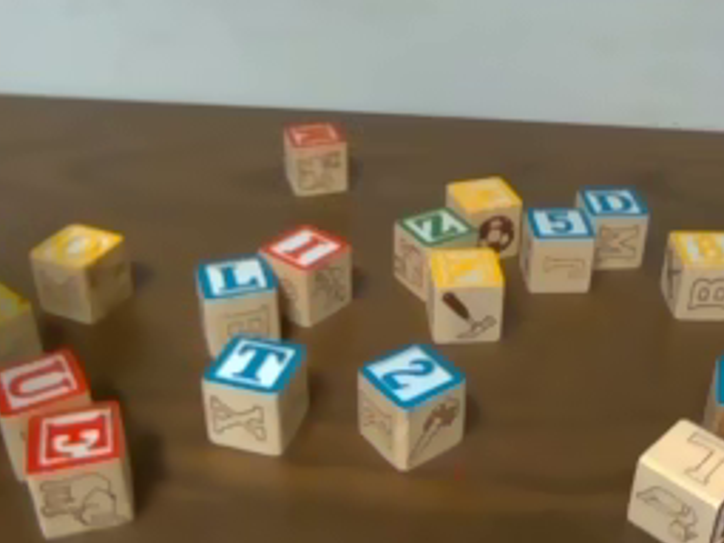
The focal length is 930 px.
the pale block at pixel (x=78, y=260) aperture needed: 4.1 centimetres
the cube at pixel (x=256, y=379) range from camera: 33.2 centimetres
breadth of the cube at pixel (x=256, y=379): 3.7 centimetres
camera-to-pale block at pixel (x=78, y=260) distance: 39.8 centimetres
